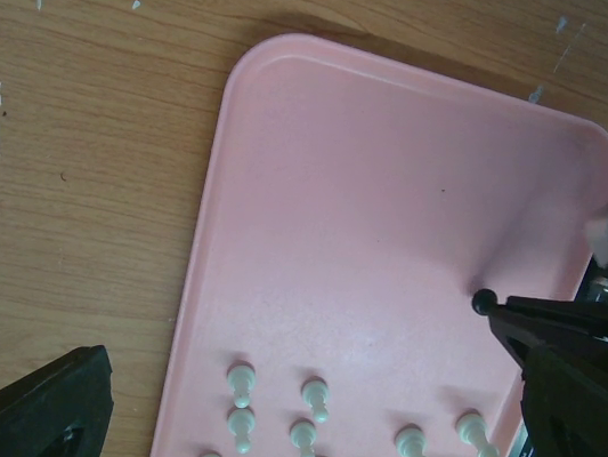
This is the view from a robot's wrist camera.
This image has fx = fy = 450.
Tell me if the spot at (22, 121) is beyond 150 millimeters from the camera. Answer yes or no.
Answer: Yes.
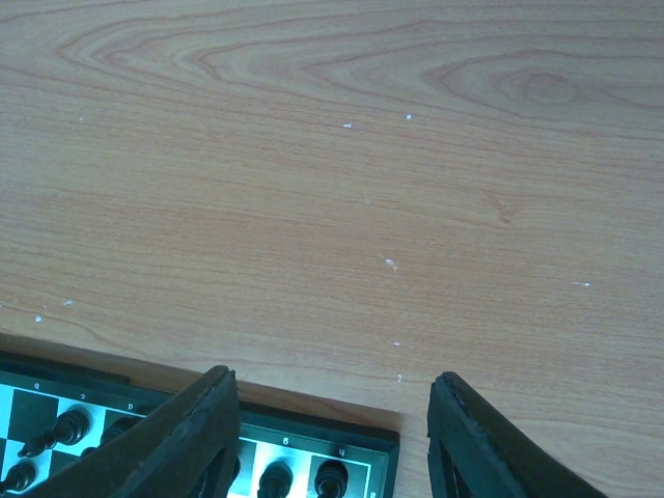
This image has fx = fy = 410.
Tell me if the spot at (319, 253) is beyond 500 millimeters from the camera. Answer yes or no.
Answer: No.
